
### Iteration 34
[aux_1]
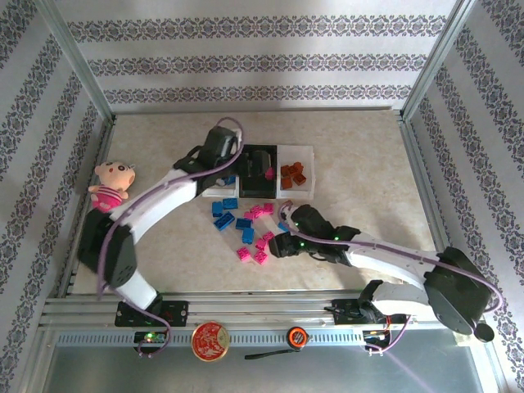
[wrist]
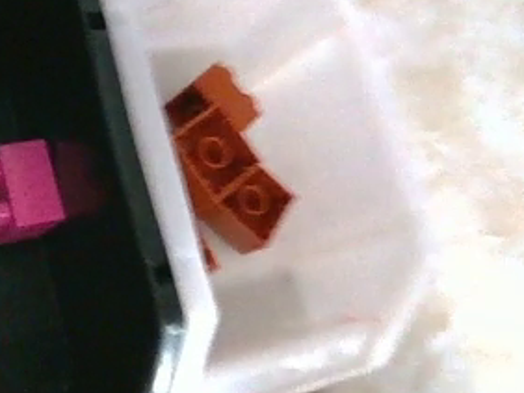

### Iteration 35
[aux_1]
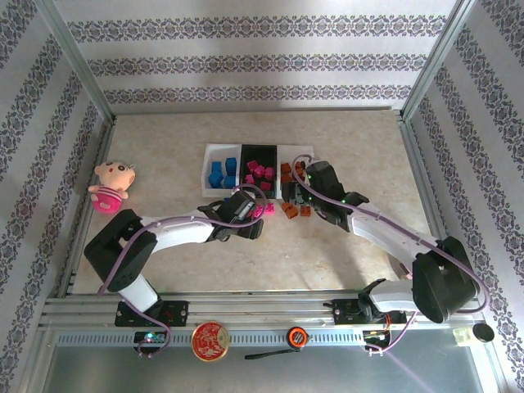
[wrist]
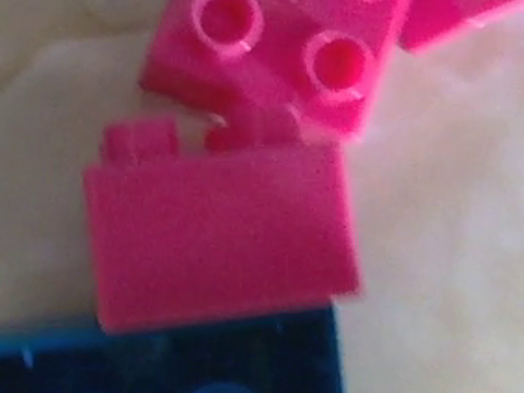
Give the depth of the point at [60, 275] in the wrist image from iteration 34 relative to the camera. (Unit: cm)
27.9 cm or so.

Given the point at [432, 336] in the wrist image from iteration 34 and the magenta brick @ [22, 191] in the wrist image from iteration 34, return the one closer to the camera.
The magenta brick @ [22, 191] in the wrist image from iteration 34 sits closer.

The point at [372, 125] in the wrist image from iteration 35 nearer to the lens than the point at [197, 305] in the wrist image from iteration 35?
No

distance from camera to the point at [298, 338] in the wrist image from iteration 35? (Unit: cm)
Somewhere near 9.8 cm.

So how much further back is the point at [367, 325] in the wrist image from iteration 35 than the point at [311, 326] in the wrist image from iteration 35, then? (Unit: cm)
About 2.6 cm further away.

